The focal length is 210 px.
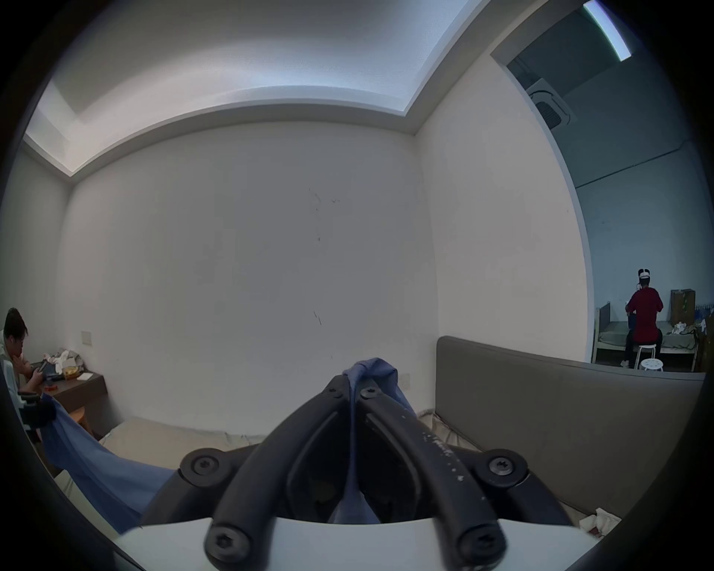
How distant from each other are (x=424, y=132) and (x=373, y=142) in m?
0.358

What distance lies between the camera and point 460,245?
962 millimetres

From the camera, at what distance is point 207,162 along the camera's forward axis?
891 mm

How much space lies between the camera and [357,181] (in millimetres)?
1105

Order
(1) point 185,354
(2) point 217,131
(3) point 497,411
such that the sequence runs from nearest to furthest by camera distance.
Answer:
(3) point 497,411 < (1) point 185,354 < (2) point 217,131

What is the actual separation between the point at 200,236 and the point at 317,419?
1.173 meters

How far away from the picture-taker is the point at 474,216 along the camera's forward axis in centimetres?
84.4

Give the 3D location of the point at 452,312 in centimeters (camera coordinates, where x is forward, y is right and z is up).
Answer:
(104.4, 50.5, -14.0)

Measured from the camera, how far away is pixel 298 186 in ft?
3.359

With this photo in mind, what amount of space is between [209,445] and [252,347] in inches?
24.15

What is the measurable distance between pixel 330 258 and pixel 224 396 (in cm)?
91.7

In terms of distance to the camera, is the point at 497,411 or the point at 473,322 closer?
the point at 497,411

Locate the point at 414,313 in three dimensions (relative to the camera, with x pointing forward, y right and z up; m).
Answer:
(1.125, 0.312, -0.153)

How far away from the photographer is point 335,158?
1.086m

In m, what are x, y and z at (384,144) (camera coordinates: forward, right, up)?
(1.172, 0.179, 0.926)

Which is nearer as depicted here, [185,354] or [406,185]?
[185,354]

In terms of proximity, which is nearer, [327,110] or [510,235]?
[510,235]

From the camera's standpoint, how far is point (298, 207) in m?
1.018

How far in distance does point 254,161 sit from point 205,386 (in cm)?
124.6

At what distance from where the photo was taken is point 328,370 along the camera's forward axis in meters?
0.998

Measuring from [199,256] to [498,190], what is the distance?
1412 millimetres

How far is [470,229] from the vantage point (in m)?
0.884

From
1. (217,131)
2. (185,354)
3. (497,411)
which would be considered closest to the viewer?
(497,411)
